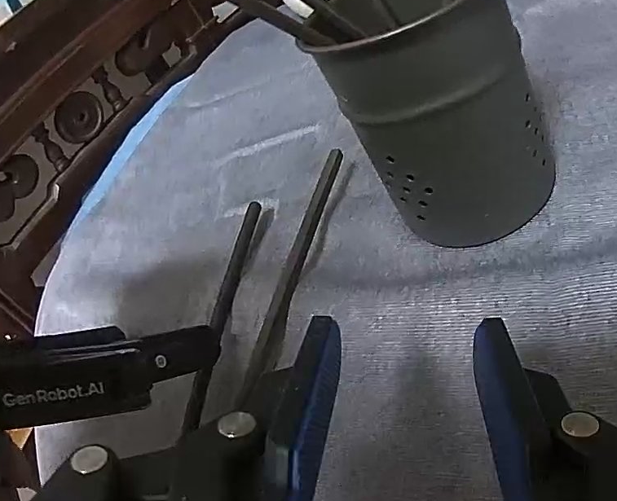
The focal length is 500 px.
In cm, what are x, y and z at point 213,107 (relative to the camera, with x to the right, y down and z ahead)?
(-9.5, -13.5, 46.9)

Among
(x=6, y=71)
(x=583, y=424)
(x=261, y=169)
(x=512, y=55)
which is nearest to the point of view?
(x=583, y=424)

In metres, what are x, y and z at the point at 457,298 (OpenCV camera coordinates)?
(0.056, 0.019, 0.185)

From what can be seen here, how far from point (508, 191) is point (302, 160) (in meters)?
0.16

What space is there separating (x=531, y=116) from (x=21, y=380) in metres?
0.20

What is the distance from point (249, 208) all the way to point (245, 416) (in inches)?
8.51

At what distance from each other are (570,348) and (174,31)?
60.6 cm

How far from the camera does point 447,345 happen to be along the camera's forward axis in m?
0.17

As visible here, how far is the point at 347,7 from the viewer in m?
0.19

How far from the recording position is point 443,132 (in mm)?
160

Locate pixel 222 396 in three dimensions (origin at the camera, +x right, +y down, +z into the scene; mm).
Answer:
(-40, 65, 216)

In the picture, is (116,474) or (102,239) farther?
(102,239)

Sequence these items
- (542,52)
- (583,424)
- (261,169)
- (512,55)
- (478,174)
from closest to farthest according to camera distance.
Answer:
(583,424) → (512,55) → (478,174) → (542,52) → (261,169)

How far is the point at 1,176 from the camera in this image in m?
0.46

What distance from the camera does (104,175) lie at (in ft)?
1.62

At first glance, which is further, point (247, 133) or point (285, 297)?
point (247, 133)

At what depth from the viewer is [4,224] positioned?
46.7 centimetres

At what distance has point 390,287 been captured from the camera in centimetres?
20.8

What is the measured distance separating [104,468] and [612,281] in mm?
162

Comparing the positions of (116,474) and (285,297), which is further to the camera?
(285,297)

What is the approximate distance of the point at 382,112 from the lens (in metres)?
0.16

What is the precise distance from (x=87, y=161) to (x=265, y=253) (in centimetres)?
36.9

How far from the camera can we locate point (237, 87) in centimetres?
47.4
